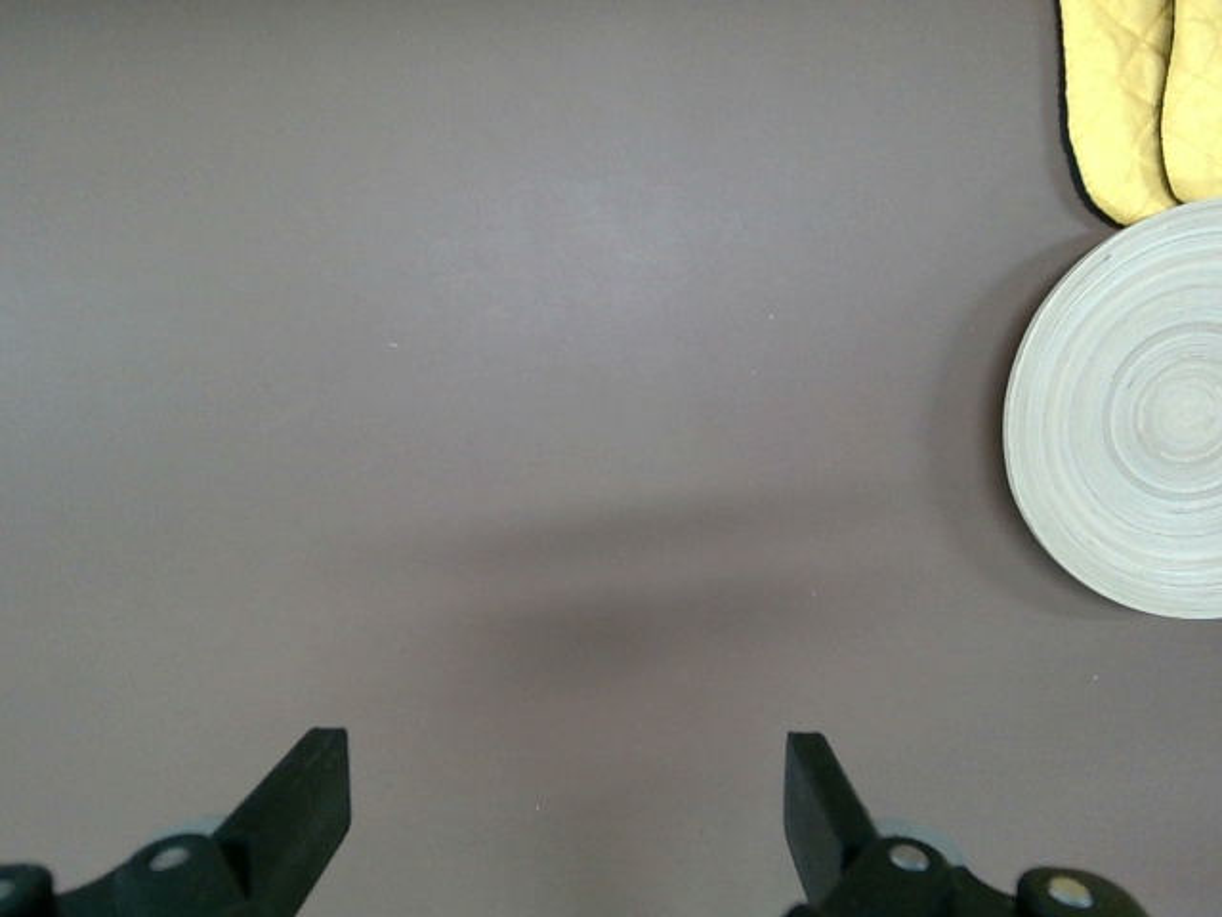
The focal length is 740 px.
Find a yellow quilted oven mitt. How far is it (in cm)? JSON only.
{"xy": [1114, 39], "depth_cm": 51.1}
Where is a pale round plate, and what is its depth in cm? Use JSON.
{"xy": [1114, 400], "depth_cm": 54.0}
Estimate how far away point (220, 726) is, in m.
0.600
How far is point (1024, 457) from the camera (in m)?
0.541
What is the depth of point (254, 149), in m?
0.527
